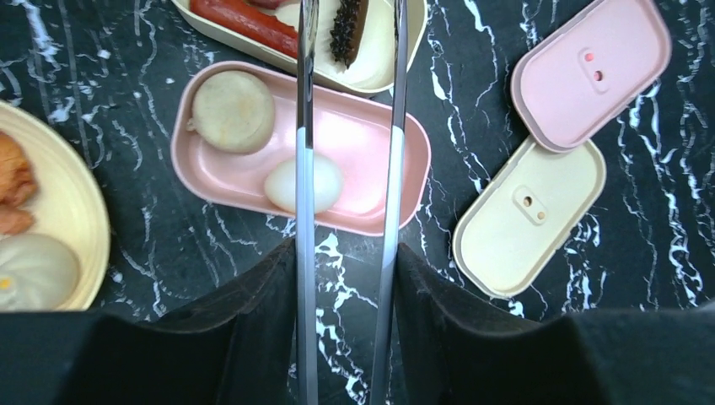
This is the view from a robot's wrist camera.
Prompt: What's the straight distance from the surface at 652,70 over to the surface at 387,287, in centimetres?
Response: 41.5 cm

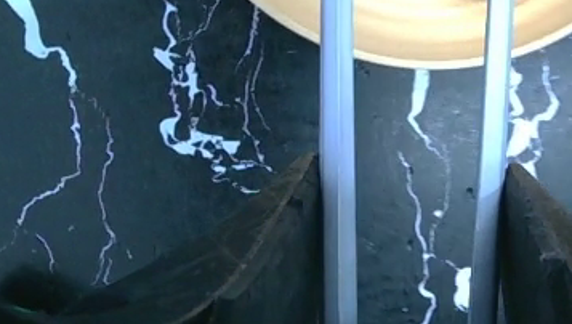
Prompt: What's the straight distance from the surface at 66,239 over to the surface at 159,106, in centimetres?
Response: 6.7 cm

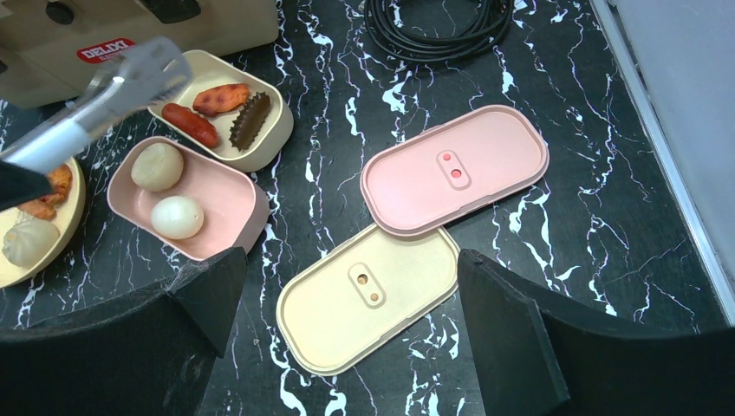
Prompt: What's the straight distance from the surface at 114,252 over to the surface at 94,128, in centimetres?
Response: 22.5 cm

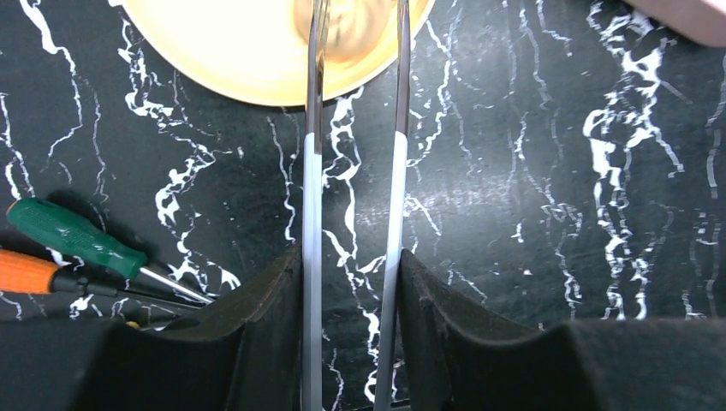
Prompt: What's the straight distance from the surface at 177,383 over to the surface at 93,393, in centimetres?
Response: 1.6 cm

